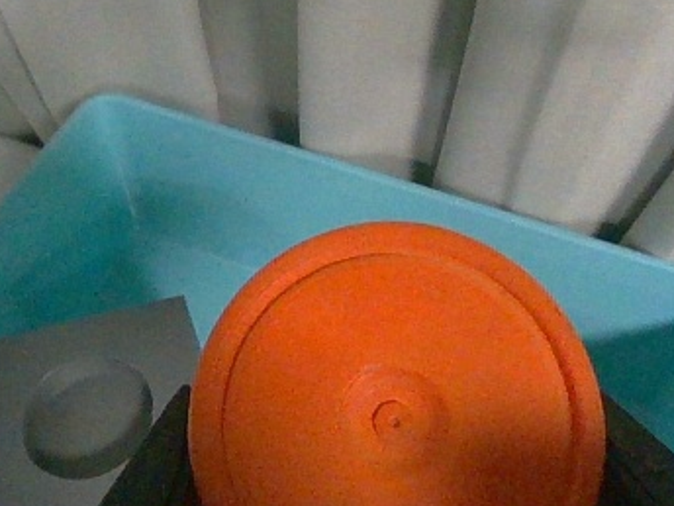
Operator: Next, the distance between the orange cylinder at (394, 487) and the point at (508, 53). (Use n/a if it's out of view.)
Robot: Best guess: 221 mm.
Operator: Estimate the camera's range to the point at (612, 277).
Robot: The point at (612, 277) sits about 335 mm away.
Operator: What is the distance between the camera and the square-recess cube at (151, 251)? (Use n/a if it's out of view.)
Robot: n/a
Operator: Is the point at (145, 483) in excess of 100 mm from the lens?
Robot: No
